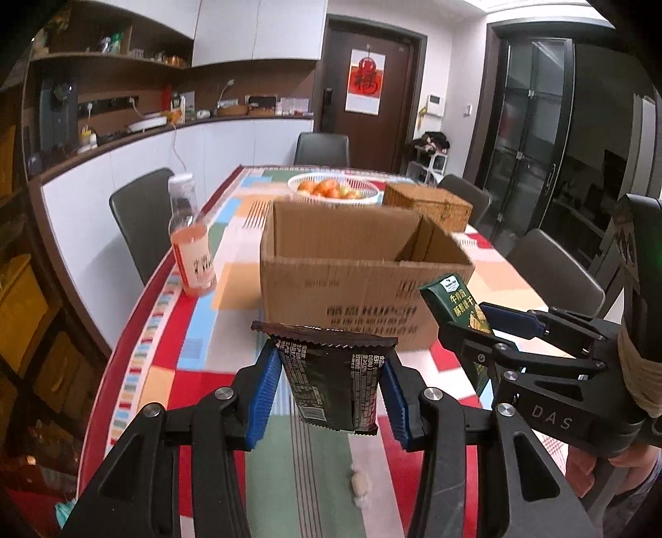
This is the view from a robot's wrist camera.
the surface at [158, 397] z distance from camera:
23.7 cm
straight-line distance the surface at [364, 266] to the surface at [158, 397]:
28.7 cm
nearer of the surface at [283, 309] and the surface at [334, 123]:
The surface at [283, 309]
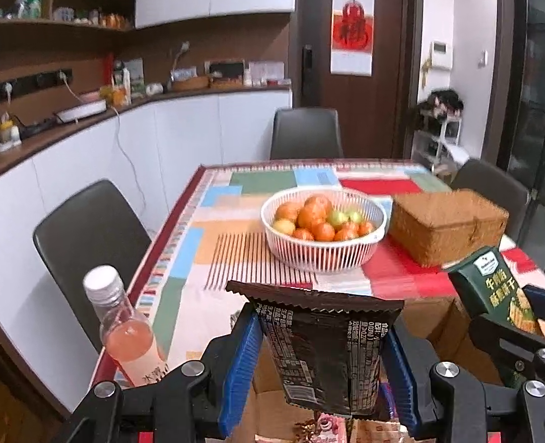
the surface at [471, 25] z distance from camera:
154.4 cm
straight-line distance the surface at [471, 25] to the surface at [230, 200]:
211.9 cm
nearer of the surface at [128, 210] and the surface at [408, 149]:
The surface at [128, 210]
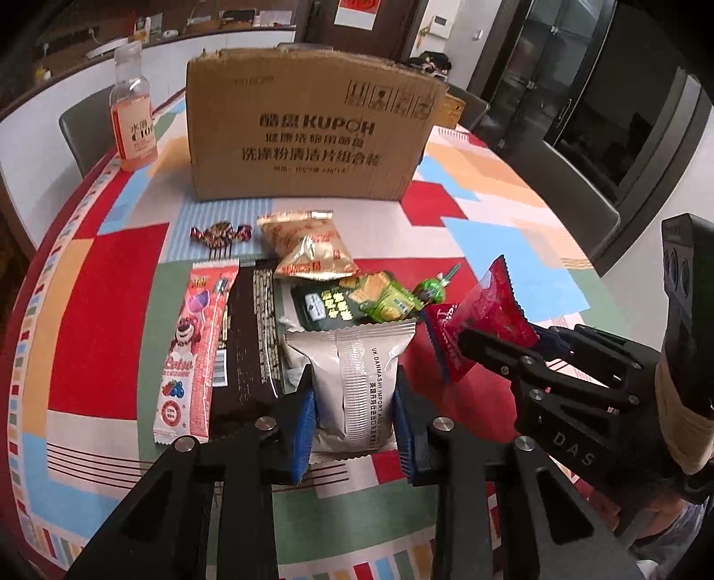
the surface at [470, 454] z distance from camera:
6.2 cm
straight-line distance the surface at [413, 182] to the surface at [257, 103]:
23.9 cm
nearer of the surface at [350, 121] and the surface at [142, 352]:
The surface at [142, 352]
